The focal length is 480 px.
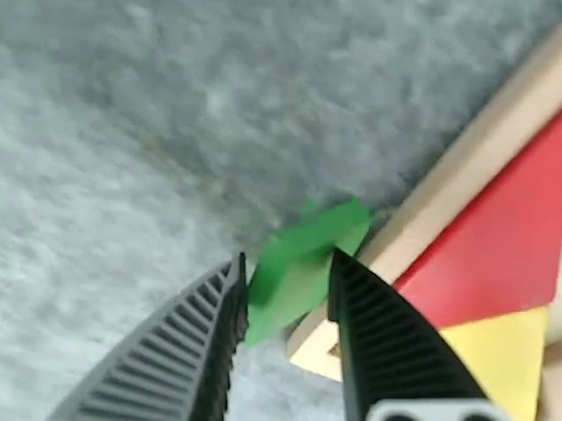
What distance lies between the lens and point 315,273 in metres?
0.134

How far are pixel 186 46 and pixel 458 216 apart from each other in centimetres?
8.4

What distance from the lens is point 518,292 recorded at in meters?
0.151

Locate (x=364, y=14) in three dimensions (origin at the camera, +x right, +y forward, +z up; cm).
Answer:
(1.9, 10.9, 4.4)

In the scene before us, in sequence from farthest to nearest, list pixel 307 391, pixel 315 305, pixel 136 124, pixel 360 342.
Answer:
pixel 307 391
pixel 315 305
pixel 136 124
pixel 360 342

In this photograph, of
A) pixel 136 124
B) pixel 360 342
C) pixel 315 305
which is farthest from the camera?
pixel 315 305

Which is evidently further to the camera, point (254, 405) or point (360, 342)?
point (254, 405)

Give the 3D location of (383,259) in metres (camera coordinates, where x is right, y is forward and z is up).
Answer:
(0.030, 0.140, -0.014)

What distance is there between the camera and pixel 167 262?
0.453ft

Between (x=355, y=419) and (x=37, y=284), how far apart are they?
99mm

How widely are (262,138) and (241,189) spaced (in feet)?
0.050

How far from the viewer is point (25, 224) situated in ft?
0.415

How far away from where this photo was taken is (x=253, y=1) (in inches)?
4.16

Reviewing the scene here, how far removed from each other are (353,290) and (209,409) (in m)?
0.041

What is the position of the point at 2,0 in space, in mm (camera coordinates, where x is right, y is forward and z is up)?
(-56, 101, 43)

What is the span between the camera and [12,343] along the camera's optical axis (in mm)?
148

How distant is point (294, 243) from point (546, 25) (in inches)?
3.15

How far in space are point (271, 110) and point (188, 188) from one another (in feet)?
0.099

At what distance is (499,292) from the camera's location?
0.150 m

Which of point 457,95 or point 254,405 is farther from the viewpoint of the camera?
point 254,405

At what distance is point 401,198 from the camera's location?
0.137m

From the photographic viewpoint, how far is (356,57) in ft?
0.373
